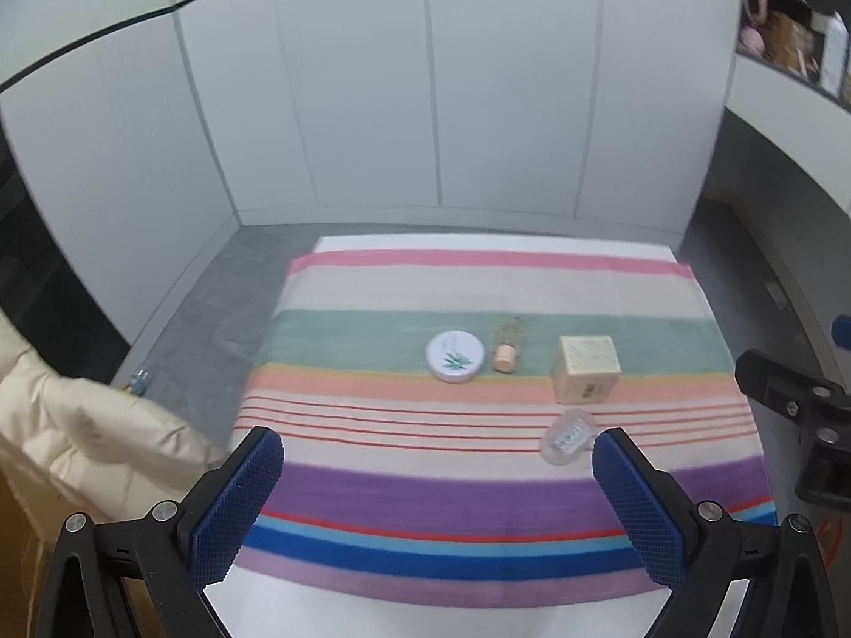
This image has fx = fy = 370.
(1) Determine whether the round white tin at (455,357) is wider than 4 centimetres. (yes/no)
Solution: yes
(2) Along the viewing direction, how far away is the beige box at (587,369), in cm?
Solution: 30.6 centimetres
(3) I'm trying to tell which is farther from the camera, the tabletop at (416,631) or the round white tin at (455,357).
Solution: the round white tin
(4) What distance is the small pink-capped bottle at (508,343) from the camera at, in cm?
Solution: 36.8 centimetres
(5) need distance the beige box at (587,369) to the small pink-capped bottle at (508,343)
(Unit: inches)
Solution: 3.5 inches
